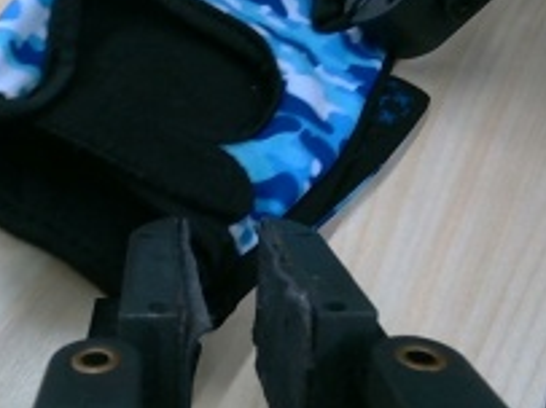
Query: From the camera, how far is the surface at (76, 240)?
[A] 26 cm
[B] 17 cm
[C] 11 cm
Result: C
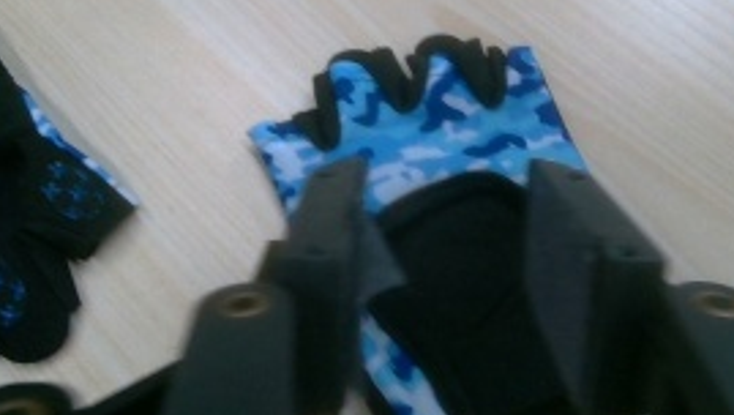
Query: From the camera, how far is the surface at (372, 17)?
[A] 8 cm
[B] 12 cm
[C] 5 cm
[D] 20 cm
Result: D
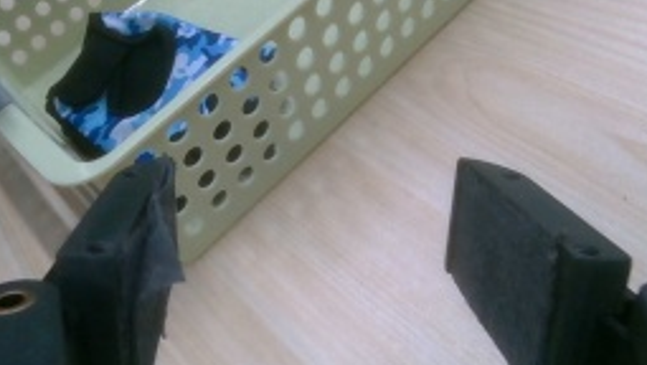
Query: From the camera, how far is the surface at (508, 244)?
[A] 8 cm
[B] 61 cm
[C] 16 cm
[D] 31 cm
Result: A
